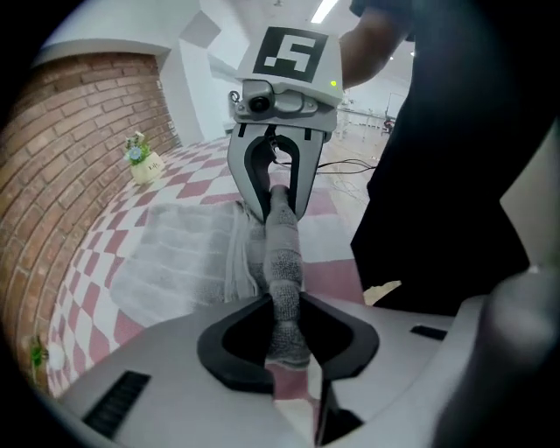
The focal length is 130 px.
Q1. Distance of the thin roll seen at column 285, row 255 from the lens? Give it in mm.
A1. 112 mm

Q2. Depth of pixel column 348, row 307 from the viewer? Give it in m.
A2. 0.067 m

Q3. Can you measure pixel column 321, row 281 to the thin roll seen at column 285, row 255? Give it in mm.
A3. 60 mm

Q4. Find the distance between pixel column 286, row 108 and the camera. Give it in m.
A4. 0.098 m

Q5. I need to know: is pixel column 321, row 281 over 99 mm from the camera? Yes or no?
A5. yes

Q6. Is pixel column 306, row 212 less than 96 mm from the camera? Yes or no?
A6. no

